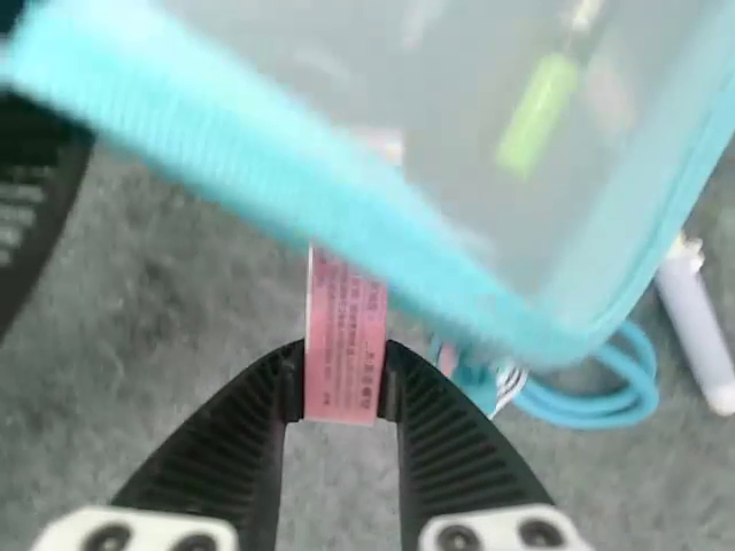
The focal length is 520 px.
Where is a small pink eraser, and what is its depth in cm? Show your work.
Pixel: (346, 303)
Edge pixels: (307, 334), (385, 338)
Size in pixels = sqrt((385 - 307)^2 + (338 - 334)^2) = 78 px
True size ≈ 1.8 cm
Distance = focal length * true size / size in pixels = 520 * 1.8 / 78 = 12.0 cm
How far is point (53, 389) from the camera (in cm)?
19.5
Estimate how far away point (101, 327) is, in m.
0.187
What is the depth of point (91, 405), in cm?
19.7
